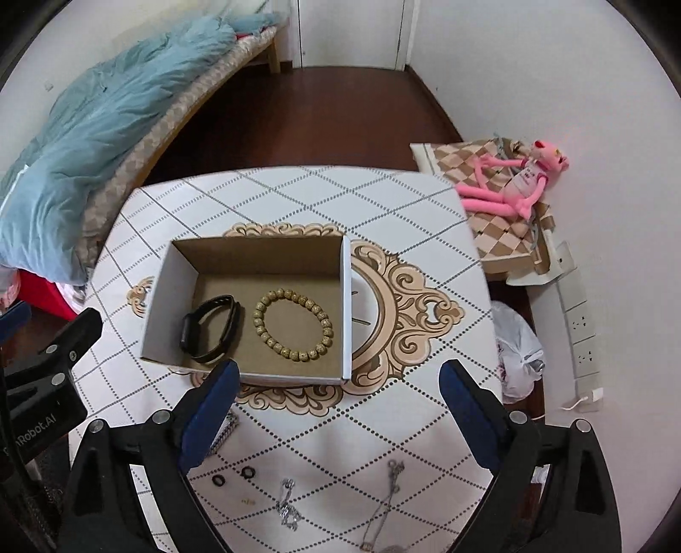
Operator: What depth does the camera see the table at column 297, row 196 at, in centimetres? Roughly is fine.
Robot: I'd estimate 33 centimetres.
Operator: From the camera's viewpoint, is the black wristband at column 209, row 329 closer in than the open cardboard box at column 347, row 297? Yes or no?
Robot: No
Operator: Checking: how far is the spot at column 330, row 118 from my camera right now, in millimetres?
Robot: The camera is 1158 millimetres from the spot at column 330, row 118.
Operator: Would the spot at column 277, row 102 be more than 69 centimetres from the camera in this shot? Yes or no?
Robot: Yes
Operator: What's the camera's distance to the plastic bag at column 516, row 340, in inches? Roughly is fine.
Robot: It's about 21 inches away.
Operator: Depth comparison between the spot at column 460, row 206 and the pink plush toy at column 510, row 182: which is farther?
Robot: The pink plush toy at column 510, row 182 is farther.
